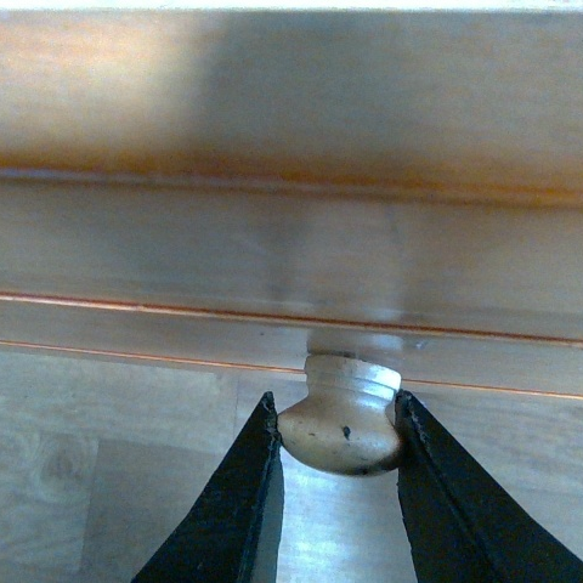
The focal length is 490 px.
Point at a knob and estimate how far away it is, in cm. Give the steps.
Position in the image: (346, 391)
Endpoints: (335, 474), (349, 354)
Apparent span = √((349 − 335)² + (474 − 354)²) = 121 px
Actual span ≈ 2.1 cm
Depth = focal length × actual span ÷ apparent span = 490 × 2.1 ÷ 121 = 8.5 cm
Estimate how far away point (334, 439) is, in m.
0.08
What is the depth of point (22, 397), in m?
0.45
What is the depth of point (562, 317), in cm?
6.7
